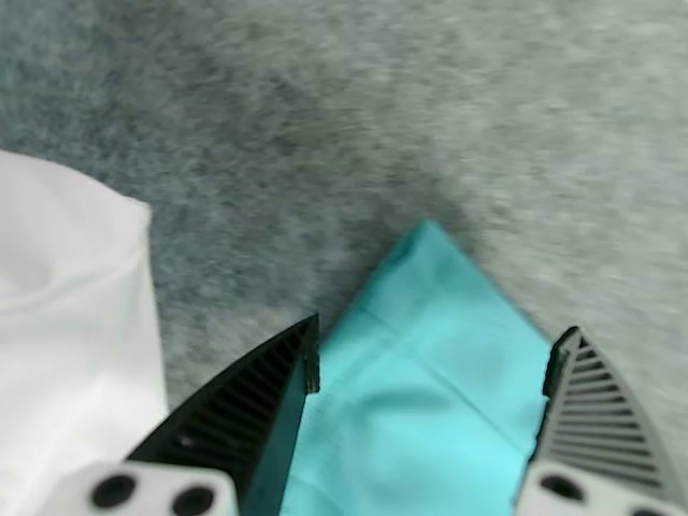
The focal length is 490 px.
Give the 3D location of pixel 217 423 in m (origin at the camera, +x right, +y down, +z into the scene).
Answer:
(-0.022, 0.031, 0.091)

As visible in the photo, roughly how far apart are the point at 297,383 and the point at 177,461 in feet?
0.115

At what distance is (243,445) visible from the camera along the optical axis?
0.284ft

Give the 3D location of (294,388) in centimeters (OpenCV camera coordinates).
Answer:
(-0.9, 3.0, 10.9)

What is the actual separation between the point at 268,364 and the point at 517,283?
9.5cm

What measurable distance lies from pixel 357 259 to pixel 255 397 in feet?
0.214

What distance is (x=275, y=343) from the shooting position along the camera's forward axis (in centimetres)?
11.6

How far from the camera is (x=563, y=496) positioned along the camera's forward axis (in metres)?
0.073

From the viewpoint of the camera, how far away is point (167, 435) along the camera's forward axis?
87mm

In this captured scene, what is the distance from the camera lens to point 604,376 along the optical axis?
102 mm

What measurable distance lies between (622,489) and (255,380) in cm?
6.8

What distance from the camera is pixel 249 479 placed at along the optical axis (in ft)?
0.261

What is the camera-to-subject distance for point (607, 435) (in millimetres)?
86

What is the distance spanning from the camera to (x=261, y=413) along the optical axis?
95 millimetres

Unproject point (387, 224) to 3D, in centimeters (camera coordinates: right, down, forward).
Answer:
(1.6, -0.9, 15.5)

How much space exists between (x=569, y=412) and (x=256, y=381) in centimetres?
6.2

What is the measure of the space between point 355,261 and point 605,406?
0.080 metres

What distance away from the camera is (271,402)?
0.099 metres
